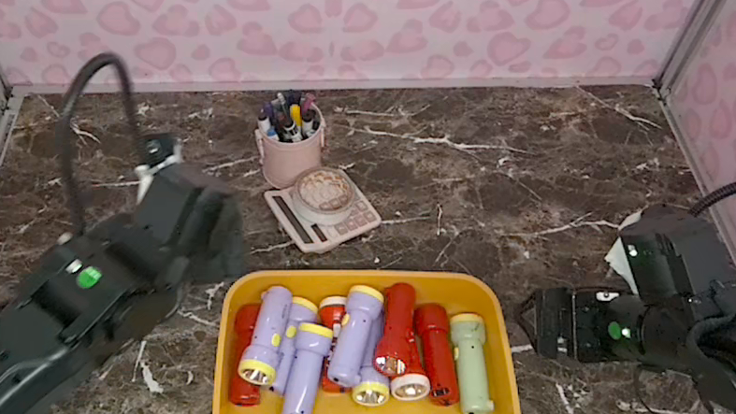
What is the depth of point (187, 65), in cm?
123.9
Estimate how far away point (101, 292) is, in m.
0.490
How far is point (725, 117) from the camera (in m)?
1.129
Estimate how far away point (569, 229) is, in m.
1.040
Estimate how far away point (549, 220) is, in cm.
105.5
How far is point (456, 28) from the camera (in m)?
1.180
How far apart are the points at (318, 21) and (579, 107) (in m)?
0.472
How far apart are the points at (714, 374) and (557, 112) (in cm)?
75.1
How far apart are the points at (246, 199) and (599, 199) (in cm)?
54.4
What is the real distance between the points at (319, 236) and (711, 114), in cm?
69.4
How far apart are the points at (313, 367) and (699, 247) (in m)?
0.474
